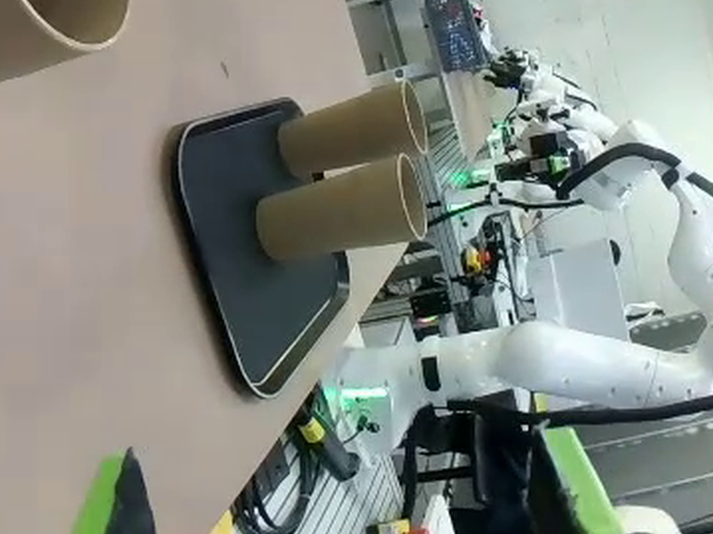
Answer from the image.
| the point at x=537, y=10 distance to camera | 461.1 centimeters |
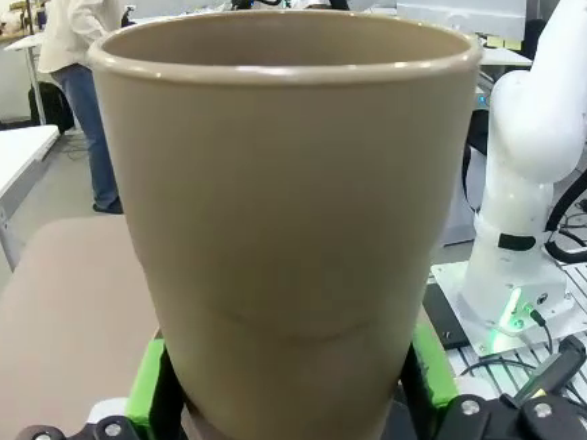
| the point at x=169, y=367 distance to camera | 12.2 centimeters |
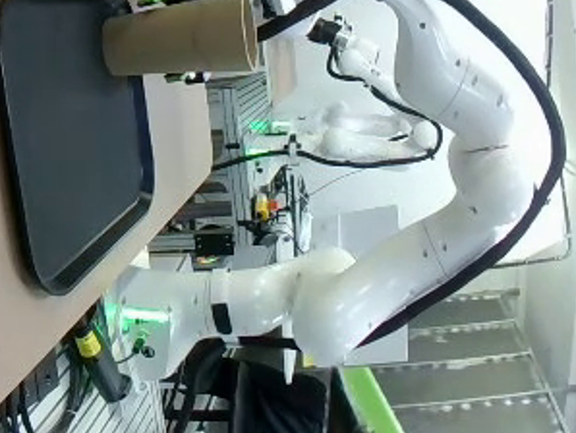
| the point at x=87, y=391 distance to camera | 96.8 centimeters |
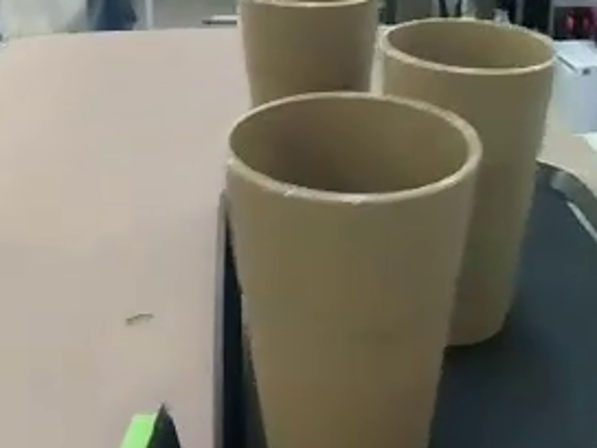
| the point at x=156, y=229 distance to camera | 53.1 centimeters |
